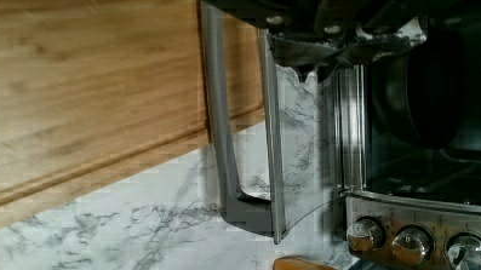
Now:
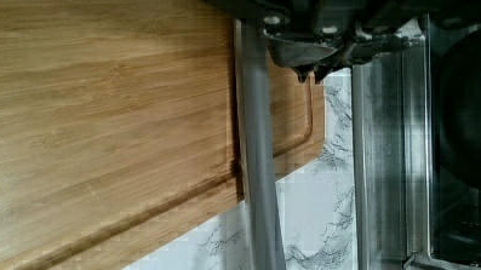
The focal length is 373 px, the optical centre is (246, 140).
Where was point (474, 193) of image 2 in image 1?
[427, 151]
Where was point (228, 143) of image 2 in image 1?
[202, 109]
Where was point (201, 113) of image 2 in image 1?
[184, 91]
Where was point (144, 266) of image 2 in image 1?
[156, 176]
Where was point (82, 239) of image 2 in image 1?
[122, 155]
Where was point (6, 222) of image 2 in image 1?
[87, 143]
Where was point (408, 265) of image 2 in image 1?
[347, 195]
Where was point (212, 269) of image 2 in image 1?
[198, 183]
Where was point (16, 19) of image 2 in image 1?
[87, 50]
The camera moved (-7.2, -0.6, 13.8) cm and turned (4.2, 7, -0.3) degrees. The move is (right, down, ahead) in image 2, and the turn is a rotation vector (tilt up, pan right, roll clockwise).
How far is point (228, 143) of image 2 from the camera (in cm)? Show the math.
In image 1: (202, 109)
Lens distortion: small
Without the rotation = (202, 109) rotated by (-4.2, -7, 0.3) degrees = (155, 136)
Shift in x = 155 - 228 = -73 px
Pixels from centre = 155 - 246 = -91 px
Depth = (focal length × move right - pixels from centre × move ahead) / shift = (373 × (-7.2) - (-91) × 13.8) / (-73) = (-2685.6 - (-1255.8)) / (-73) = -1429.8 / (-73) = 19.6 cm
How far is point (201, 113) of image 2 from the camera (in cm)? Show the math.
In image 1: (184, 91)
Lens distortion: small
Without the rotation = (184, 91) rotated by (-4.2, -7, 0.3) degrees = (137, 117)
Shift in x = 137 - 201 = -64 px
Pixels from centre = 137 - 246 = -109 px
Depth = (focal length × move right - pixels from centre × move ahead) / shift = (373 × (-7.2) - (-109) × 13.8) / (-64) = (-2685.6 - (-1504.2)) / (-64) = -1181.4 / (-64) = 18.5 cm
